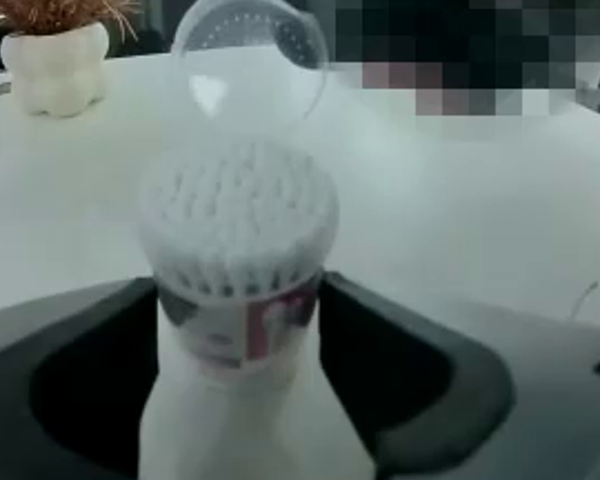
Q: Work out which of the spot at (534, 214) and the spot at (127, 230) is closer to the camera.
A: The spot at (127, 230) is closer.
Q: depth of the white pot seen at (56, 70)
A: The white pot seen at (56, 70) sits about 8.4 in away.
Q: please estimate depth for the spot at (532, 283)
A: I'd say 6.7 in.
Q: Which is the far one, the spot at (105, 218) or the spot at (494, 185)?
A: It's the spot at (494, 185).
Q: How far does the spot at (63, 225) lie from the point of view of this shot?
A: Somewhere near 6.3 in.
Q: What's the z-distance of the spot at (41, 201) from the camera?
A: Somewhere near 6.7 in.
